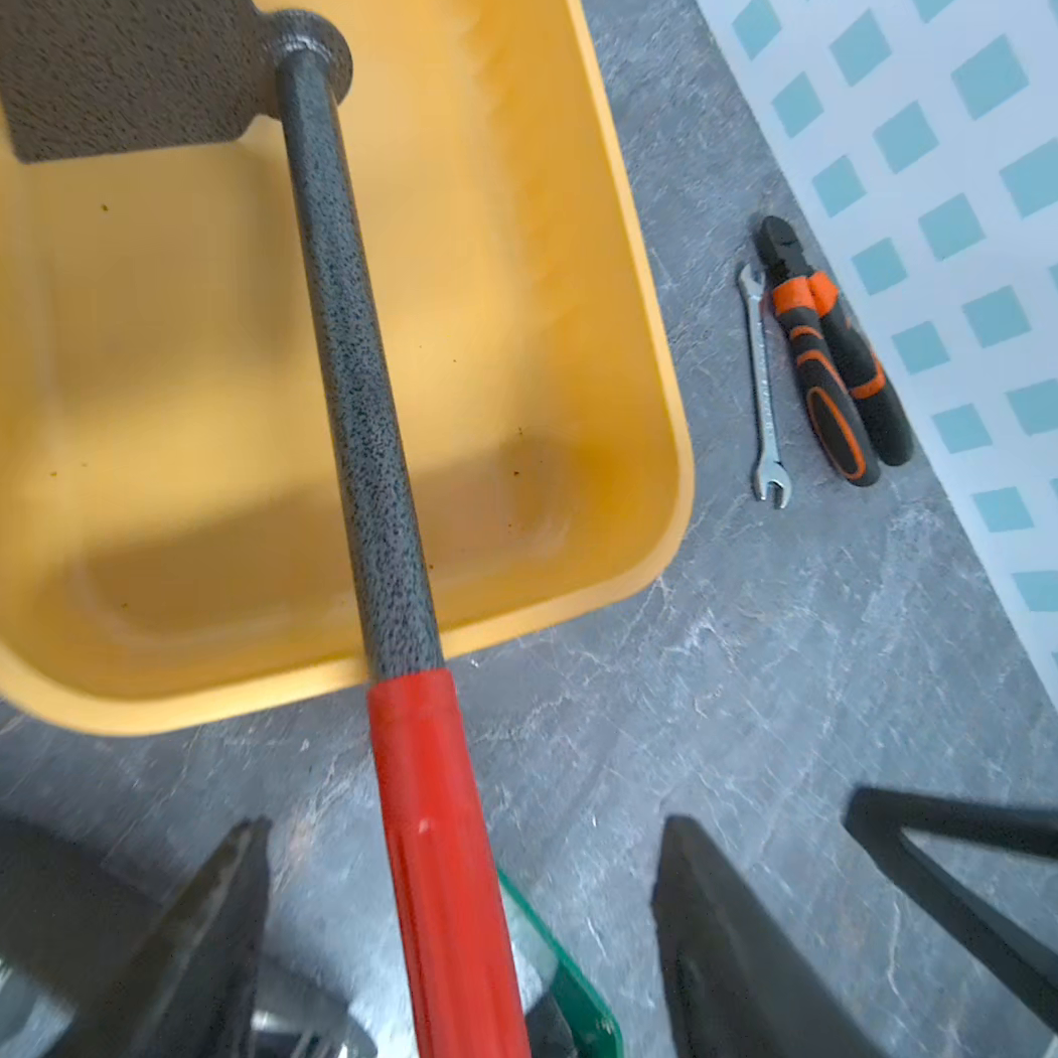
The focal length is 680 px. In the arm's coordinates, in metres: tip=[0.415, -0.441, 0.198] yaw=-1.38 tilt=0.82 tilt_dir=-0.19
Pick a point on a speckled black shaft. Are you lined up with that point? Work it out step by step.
Speckled black shaft: pixel (381, 516)
Where the gripper would land if lowered vertically: (283, 761)
Gap right in the picture ≈ 0.012 m
Gap up in the picture ≈ 0.071 m
Picture right, in the arm's axes = (cos(yaw), sin(yaw)) = (cos(-1.38), sin(-1.38)) = (0.190, -0.982)
Picture up, in the arm's axes = (-sin(yaw), cos(yaw)) = (0.982, 0.190)
Move = gap right × picture right + gap up × picture up = 0.012 × (0.190, -0.982) + 0.071 × (0.982, 0.190) = (0.072, 0.002) m
Target = tip + move = (0.415, -0.441) + (0.072, 0.002) = (0.487, -0.439) m
Length of the move = √(0.072² + 0.002²) = 0.072 m
Lined up (within 0.02 m)? 0.072 ≥ 0.02, so no
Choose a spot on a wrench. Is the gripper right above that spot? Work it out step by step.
Wrench: pixel (769, 474)
Where the gripper would land if lowered vertically: (283, 761)
Gap right in the picture ≈ 0.257 m
Gap up in the picture ≈ 0.133 m
Picture right, in the arm's axes = (cos(yaw), sin(yaw)) = (cos(-1.38), sin(-1.38)) = (0.190, -0.982)
Picture up, in the arm's axes = (-sin(yaw), cos(yaw)) = (0.982, 0.190)
Move = gap right × picture right + gap up × picture up = 0.257 × (0.190, -0.982) + 0.133 × (0.982, 0.190) = (0.179, -0.227) m
Target = tip + move = (0.415, -0.441) + (0.179, -0.227) = (0.594, -0.668) m
Length of the move = √(0.179² + (-0.227)²) = 0.289 m
Lined up (within 0.02 m)? 0.289 ≥ 0.02, so no
